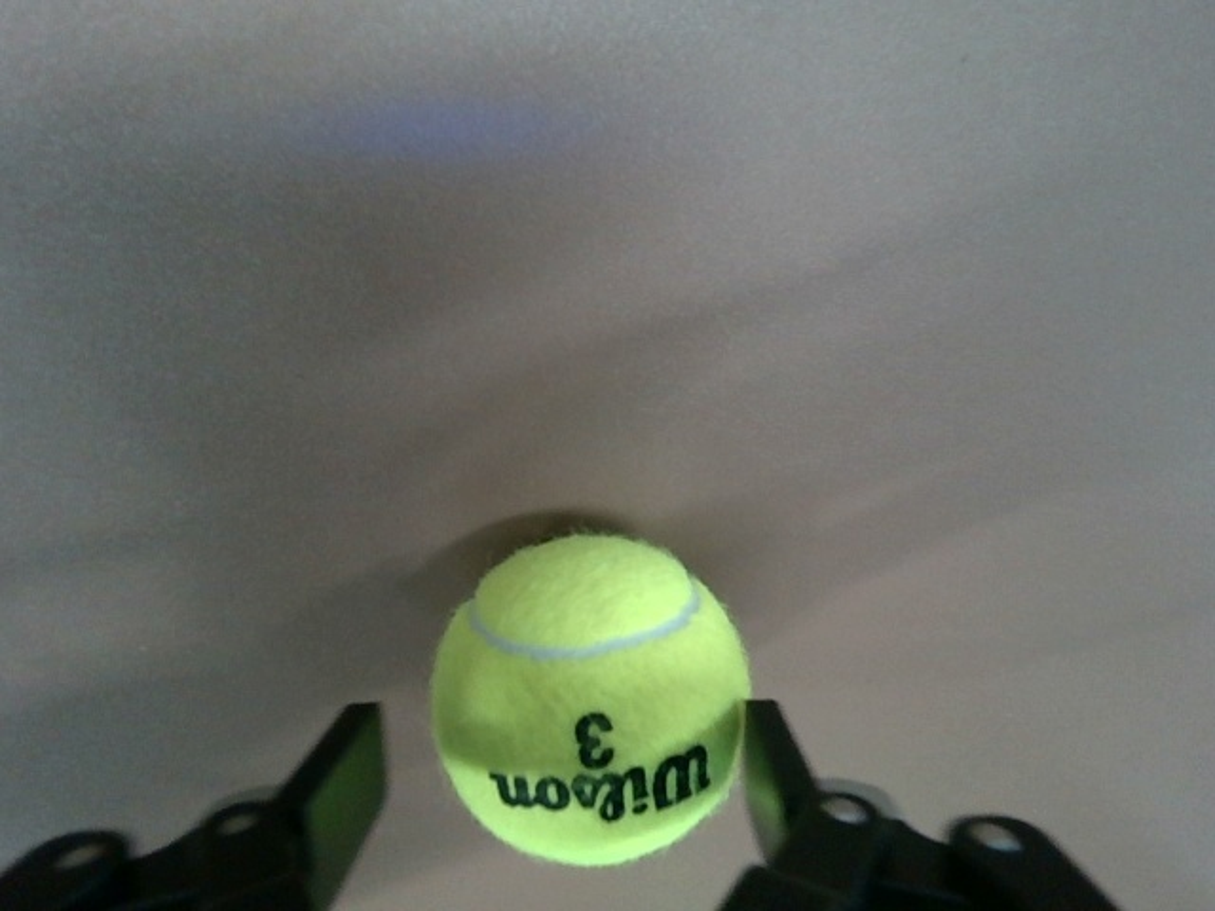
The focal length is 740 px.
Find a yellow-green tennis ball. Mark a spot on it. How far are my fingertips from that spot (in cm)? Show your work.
Where the fingertips would meet: pixel (563, 725), depth ≈ 16.4 cm
Yellow-green tennis ball: pixel (593, 684), depth ≈ 13.0 cm
Ahead = object depth - fingertip depth = 13.0 - 16.4 = -3.4 cm
Right of the fingertips ≈ 0.7 cm
Down from the fingertips ≈ -2.0 cm
Straight-line distance = sqrt(ahead^2 + right^2 + down^2) = sqrt((-3.4)^2 + 0.7^2 + (-2.0)^2) = 4.0 cm
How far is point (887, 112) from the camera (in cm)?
13.6
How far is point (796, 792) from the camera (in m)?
0.117
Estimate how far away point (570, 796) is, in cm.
13.1
